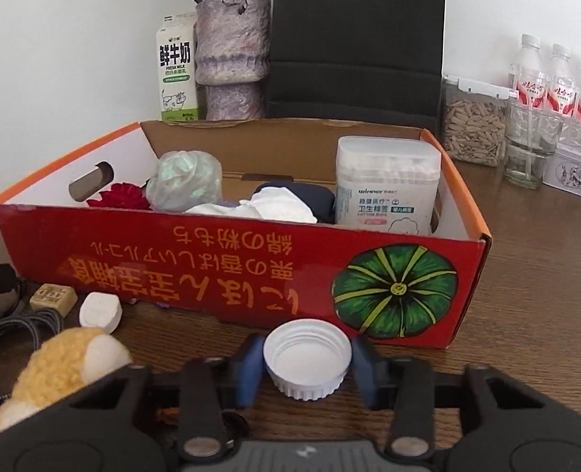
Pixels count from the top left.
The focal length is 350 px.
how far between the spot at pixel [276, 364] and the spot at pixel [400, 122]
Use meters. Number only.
0.43
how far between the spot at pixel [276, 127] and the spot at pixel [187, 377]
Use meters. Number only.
0.31
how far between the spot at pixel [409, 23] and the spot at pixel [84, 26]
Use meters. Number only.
0.76
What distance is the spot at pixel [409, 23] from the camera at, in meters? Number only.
0.40
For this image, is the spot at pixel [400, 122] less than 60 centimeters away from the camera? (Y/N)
Y
